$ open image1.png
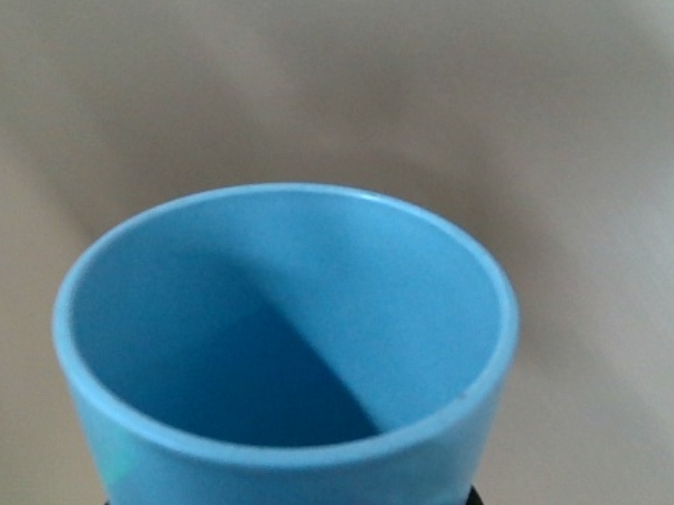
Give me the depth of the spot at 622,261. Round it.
roughly 19 centimetres
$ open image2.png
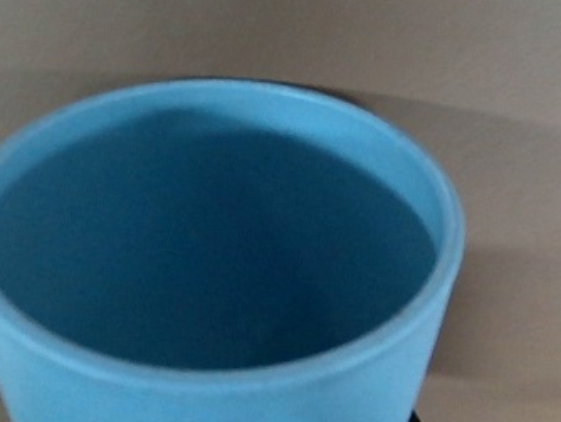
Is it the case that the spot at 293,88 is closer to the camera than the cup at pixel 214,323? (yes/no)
yes
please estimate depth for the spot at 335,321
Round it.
roughly 14 centimetres
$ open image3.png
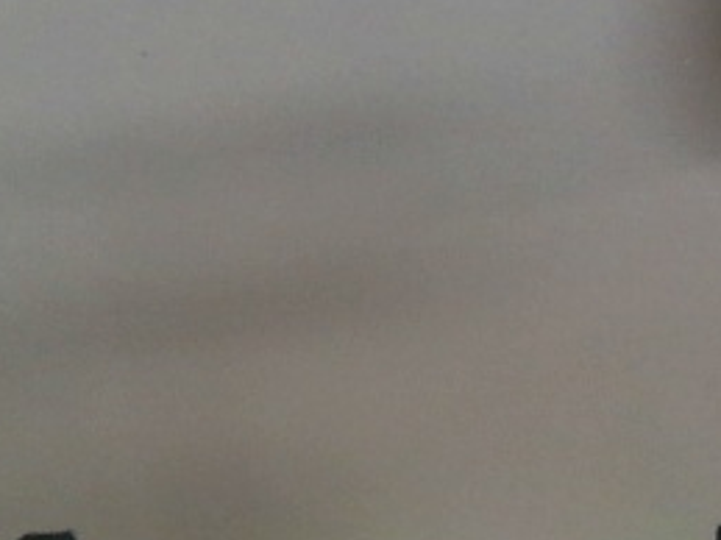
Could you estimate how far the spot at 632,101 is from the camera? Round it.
roughly 65 centimetres
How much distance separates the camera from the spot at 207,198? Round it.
roughly 70 centimetres
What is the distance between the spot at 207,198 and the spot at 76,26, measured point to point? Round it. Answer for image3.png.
roughly 13 centimetres
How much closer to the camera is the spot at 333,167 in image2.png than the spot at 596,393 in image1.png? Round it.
8 centimetres
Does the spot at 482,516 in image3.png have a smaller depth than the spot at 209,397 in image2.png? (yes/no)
no
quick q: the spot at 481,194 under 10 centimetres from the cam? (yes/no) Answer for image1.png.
no
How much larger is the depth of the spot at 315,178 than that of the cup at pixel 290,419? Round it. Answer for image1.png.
roughly 6 centimetres
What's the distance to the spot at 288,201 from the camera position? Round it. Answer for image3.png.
roughly 69 centimetres
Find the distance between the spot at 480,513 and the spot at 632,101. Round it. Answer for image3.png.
roughly 30 centimetres
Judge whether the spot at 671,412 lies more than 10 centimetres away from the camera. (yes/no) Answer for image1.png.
yes
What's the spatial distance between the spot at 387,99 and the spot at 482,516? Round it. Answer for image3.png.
roughly 30 centimetres
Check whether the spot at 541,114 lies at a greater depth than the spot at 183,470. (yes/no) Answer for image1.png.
yes
